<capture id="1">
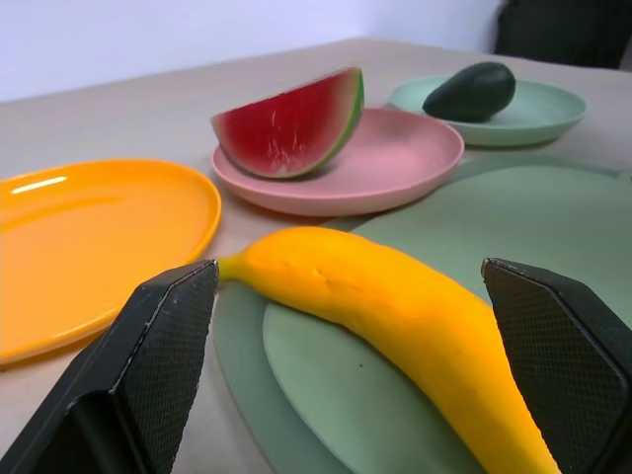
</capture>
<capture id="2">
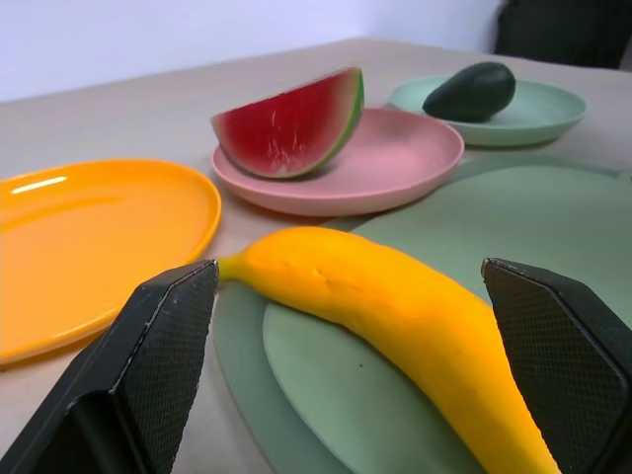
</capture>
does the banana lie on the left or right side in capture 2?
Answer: Right.
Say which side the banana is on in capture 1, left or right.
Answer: Right.
